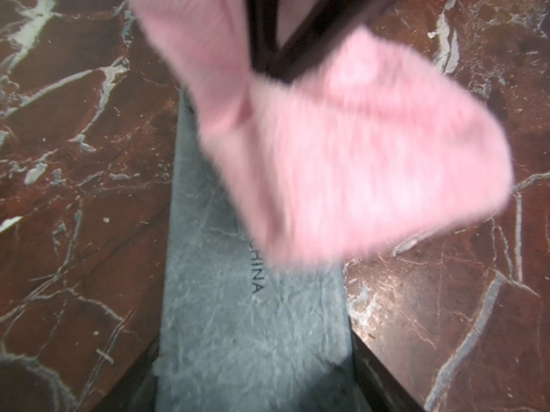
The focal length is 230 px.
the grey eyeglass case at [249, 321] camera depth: 7.7 cm
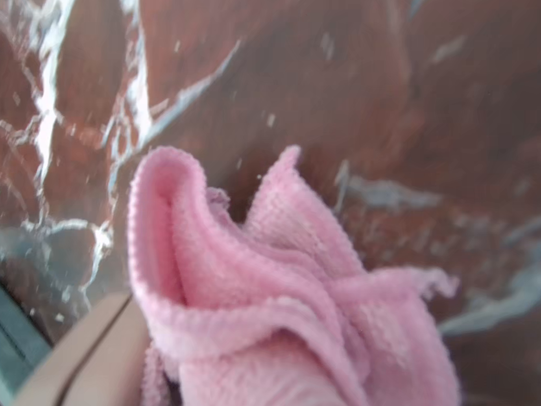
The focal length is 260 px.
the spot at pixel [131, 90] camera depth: 10.3 cm
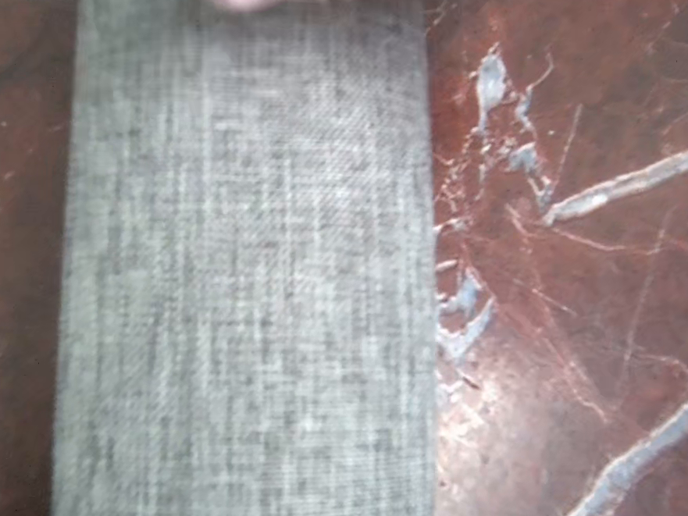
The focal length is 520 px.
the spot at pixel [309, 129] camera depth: 8.3 cm
